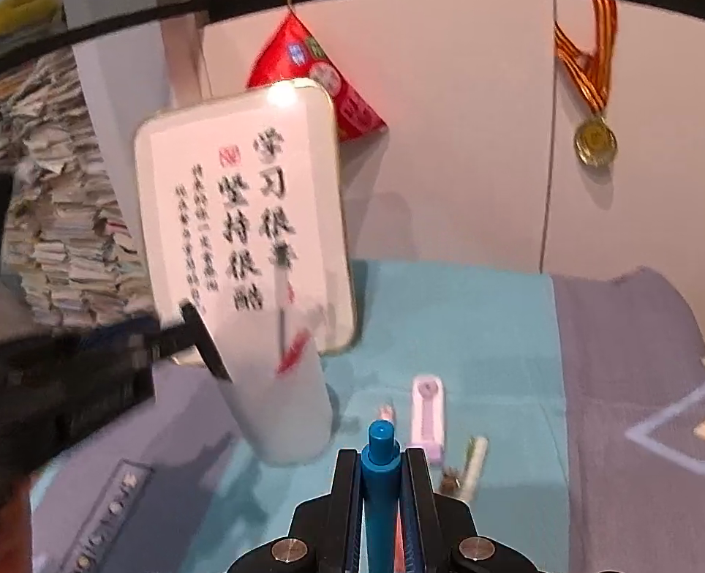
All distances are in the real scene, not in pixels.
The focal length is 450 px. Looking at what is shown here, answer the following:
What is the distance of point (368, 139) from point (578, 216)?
32.6 centimetres

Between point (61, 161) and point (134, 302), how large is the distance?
0.440 m

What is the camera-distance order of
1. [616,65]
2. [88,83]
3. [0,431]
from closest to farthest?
[0,431] < [616,65] < [88,83]

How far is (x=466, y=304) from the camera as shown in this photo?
439 mm

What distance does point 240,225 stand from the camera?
1.280 ft

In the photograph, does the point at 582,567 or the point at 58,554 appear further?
the point at 58,554

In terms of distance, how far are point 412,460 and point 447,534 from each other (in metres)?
0.028

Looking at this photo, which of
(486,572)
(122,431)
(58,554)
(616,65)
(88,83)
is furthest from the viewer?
(88,83)

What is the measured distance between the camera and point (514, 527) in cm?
24.6

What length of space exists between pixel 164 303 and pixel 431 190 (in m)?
0.418

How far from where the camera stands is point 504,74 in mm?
522

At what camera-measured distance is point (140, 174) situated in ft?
1.274

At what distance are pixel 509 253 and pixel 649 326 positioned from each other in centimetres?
30.7

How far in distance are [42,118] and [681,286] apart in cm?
138.6

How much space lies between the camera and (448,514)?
0.089 m

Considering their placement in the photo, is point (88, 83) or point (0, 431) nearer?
point (0, 431)

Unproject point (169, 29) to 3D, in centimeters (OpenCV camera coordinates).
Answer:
(-28.4, -40.5, 57.7)

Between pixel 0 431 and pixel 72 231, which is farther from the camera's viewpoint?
pixel 72 231

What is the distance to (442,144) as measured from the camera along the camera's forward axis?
0.610m

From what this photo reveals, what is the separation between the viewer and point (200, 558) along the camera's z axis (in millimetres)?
253

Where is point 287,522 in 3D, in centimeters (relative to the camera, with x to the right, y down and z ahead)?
(-4.6, 15.9, 27.4)

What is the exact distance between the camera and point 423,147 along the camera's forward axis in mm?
622

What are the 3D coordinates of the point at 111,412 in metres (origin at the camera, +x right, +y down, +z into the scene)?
(-0.087, 0.042, 0.140)
